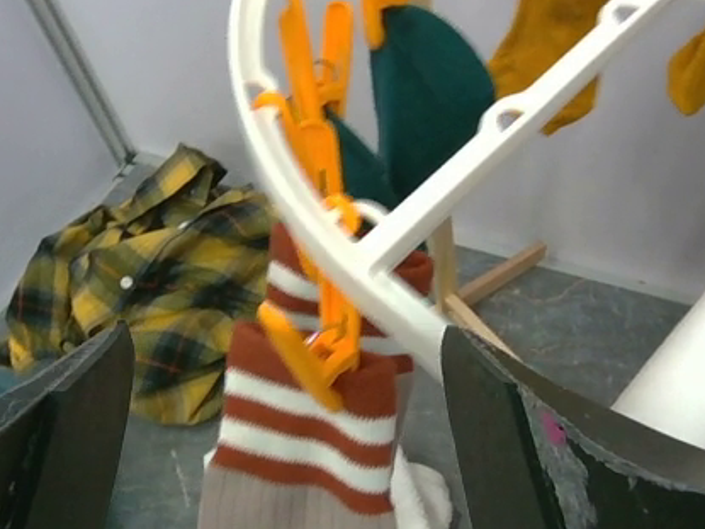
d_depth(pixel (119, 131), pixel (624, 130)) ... 40.9 centimeters
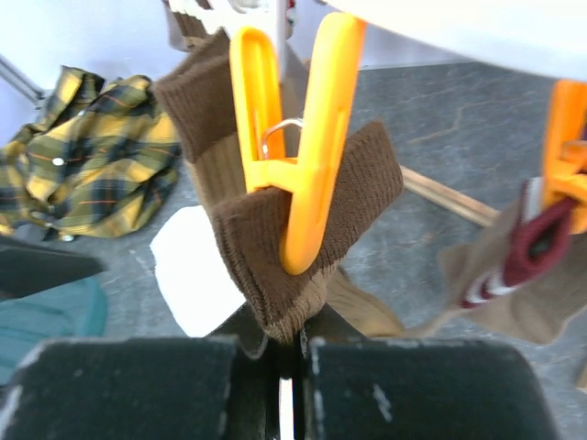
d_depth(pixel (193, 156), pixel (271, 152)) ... 2.4 centimeters
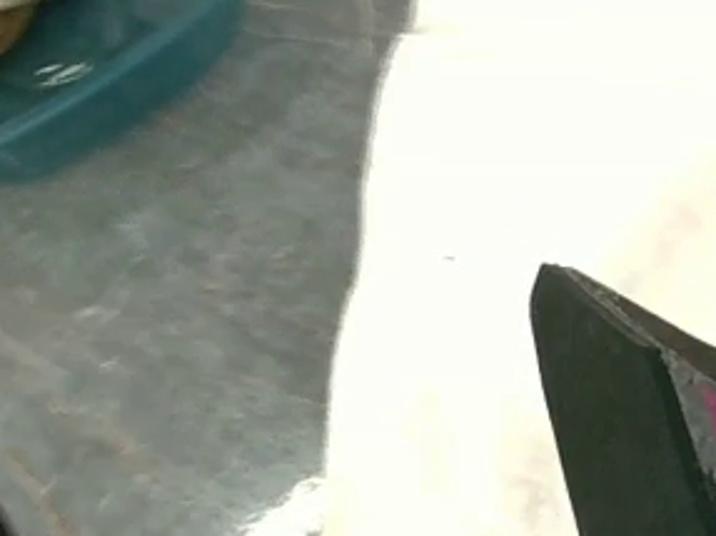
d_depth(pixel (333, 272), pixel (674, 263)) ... 6.7 centimeters
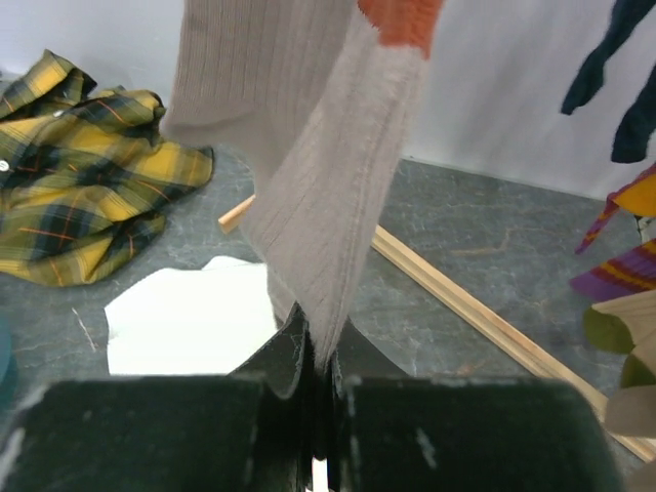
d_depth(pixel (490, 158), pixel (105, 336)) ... 17.7 centimeters
